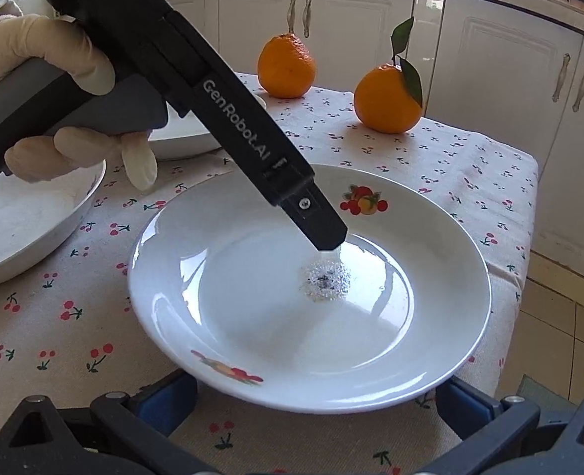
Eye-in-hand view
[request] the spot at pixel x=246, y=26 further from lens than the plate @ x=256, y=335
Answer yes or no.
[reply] Yes.
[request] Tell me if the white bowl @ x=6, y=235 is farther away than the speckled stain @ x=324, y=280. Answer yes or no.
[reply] Yes.
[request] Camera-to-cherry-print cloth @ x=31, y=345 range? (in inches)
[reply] ~6.3 inches.
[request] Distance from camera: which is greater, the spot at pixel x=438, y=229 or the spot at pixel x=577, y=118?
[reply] The spot at pixel x=577, y=118.
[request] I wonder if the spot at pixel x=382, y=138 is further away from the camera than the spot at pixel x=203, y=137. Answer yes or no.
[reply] Yes.
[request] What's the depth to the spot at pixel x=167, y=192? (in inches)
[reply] ~11.1 inches.
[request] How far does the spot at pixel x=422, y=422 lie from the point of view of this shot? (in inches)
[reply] ~5.3 inches.
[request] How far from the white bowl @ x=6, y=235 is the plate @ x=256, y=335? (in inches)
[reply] ~9.2 inches.
